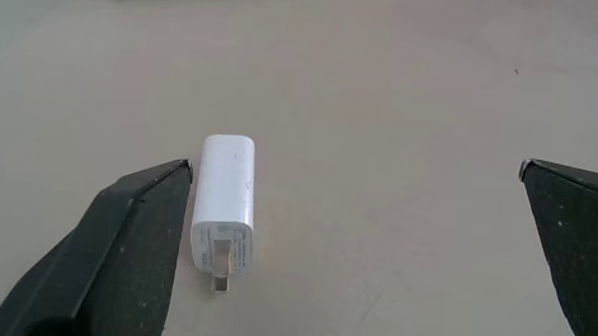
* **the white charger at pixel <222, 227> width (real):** 2.3 cm.
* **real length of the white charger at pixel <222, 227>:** 6.7 cm.
